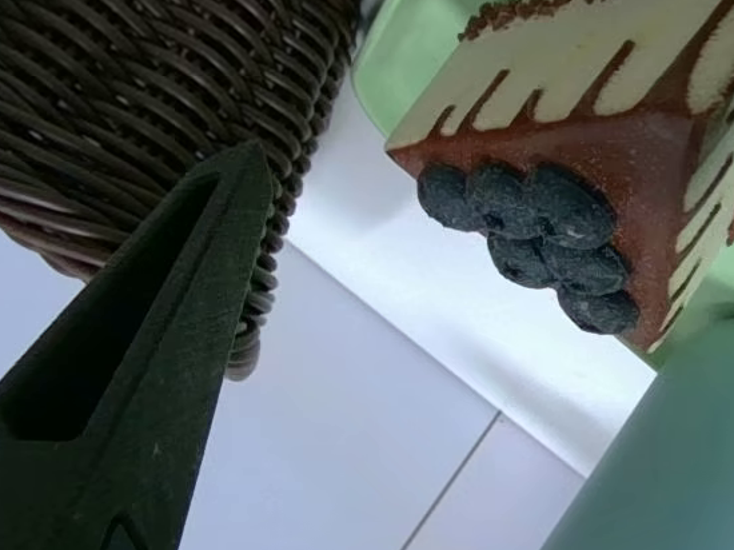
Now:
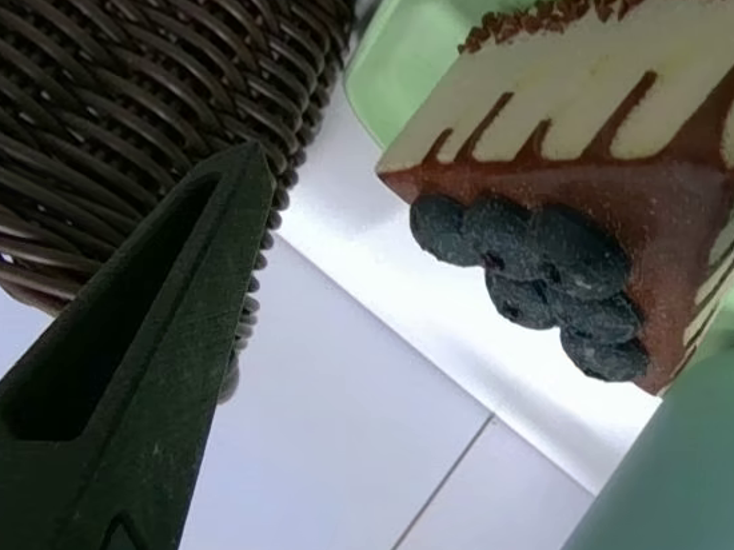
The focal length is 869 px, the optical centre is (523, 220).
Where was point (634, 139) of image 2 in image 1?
[614, 98]
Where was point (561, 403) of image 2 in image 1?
[562, 391]
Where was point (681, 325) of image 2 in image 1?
[665, 274]
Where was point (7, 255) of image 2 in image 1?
[49, 229]
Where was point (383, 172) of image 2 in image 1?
[392, 150]
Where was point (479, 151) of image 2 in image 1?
[479, 122]
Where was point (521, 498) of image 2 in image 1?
[528, 497]
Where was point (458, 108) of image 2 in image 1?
[459, 88]
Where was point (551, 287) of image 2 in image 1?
[546, 241]
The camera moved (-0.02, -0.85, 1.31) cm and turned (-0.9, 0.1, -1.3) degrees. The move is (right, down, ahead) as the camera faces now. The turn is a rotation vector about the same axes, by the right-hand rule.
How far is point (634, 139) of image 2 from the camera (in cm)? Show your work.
In image 1: (614, 98)
Lens distortion: small
With the camera's turn undone = (614, 98) rotated by (0.9, -0.1, 1.3) degrees = (616, 86)
Parallax in y = 86 - 139 = -53 px
Pixels from centre = 86 - 220 = -134 px
Depth = (focal length * move down - pixels from centre * move ahead) / parallax = (869 * (-0.85) - (-134) * 1.31) / (-53) = (-738.65 - (-175.54)) / (-53) = -563.11 / (-53) = 10.6 cm
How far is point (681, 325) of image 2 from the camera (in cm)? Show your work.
In image 1: (665, 274)
Lens distortion: small
With the camera's turn undone = (665, 274) rotated by (0.9, -0.1, 1.3) degrees = (662, 263)
Parallax in y = 263 - 325 = -62 px
Pixels from centre = 263 - 220 = 43 px
Depth = (focal length * move down - pixels from centre * move ahead) / parallax = (869 * (-0.85) - 43 * 1.31) / (-62) = (-738.65 - 56.33) / (-62) = -794.98 / (-62) = 12.8 cm
